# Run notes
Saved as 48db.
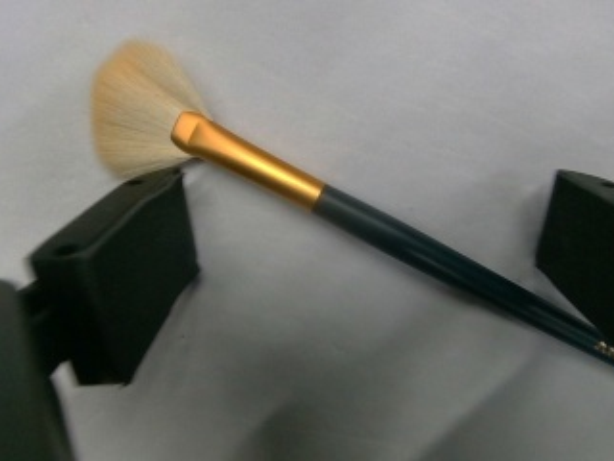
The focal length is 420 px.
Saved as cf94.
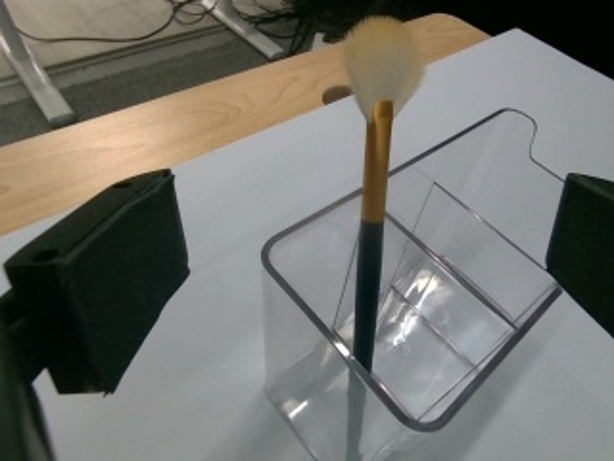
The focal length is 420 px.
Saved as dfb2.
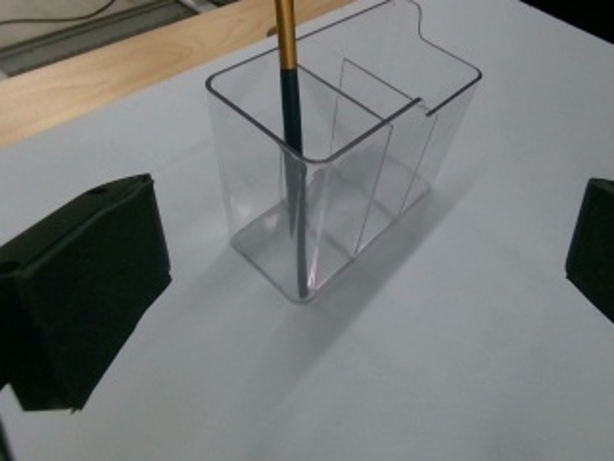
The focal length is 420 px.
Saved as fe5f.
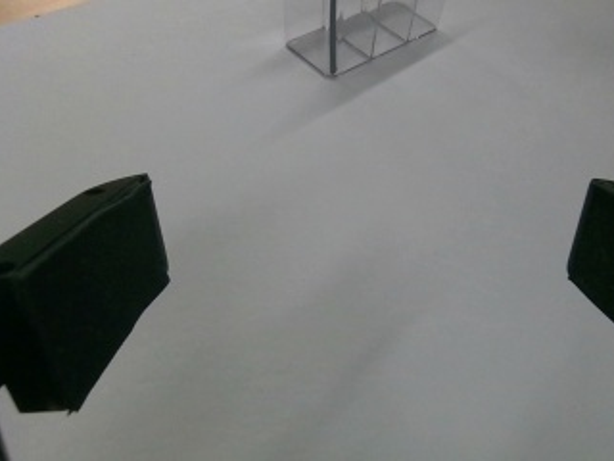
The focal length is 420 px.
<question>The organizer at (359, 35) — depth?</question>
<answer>About 29.6 cm.</answer>
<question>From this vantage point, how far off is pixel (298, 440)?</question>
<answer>About 17.5 cm.</answer>
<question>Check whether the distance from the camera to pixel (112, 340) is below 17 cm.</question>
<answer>Yes.</answer>
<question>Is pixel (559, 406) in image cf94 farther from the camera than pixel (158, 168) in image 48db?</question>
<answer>Yes.</answer>
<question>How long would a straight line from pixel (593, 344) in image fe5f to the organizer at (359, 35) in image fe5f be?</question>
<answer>About 24.5 cm.</answer>
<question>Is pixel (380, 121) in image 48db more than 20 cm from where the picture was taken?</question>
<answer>No.</answer>
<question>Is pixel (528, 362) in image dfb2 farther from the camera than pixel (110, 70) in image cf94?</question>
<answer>No.</answer>
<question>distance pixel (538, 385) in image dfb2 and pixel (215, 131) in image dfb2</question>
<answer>About 19.2 cm.</answer>
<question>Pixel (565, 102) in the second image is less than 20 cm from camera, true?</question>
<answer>No.</answer>
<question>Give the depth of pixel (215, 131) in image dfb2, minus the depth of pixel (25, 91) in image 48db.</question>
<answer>6.5 cm.</answer>
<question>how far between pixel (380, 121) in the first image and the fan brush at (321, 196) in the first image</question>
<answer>About 2.4 cm.</answer>
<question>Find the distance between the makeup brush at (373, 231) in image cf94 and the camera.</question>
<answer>About 12.5 cm.</answer>
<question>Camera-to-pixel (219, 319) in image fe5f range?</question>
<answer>About 20.5 cm.</answer>
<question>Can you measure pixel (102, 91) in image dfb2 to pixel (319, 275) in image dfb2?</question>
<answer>About 25.5 cm.</answer>
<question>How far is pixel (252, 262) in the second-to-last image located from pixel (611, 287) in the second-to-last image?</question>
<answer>About 17.4 cm.</answer>
